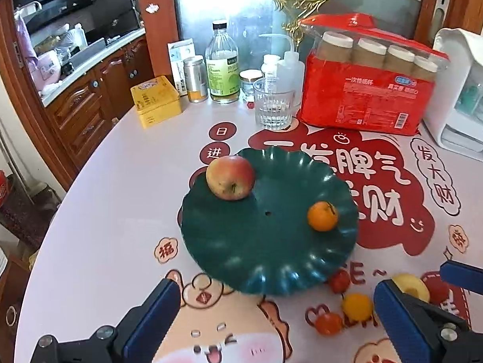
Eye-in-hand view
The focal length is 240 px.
If the ratio of the length of the apple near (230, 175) to the length of the green plate near (256, 243) were reported as less than 1, would that be an error?
a. no
b. yes
a. no
Starting above the small orange fruit near (322, 216), does the gripper need to move right in the image to reach the apple?
a. no
b. yes
a. no
Would a person facing the camera see the small orange fruit near (322, 216) to the left of the apple?
a. yes
b. no
a. yes
Suppose a drawer is sized exactly for the green plate near (256, 243). Could the small orange fruit near (322, 216) go in it?
a. no
b. yes
b. yes
